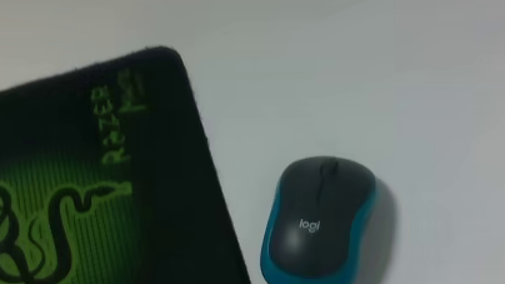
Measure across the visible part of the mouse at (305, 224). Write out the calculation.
Real size ≈ 5.1 cm
Edge pixels: (270, 215), (360, 240)
Size in the image = √((360 - 270)² + (240 - 215)²) = 93 px
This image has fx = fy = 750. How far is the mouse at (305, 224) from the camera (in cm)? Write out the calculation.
Depth = focal length · real size / size in the image = 750 · 5.1 / 93 = 41.1 cm
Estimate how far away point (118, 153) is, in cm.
49.5
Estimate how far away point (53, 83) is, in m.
0.538
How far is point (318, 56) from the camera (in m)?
0.515
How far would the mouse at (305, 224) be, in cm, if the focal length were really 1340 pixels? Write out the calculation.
Depth = focal length · real size / size in the image = 1340 · 5.1 / 93 = 73.5 cm
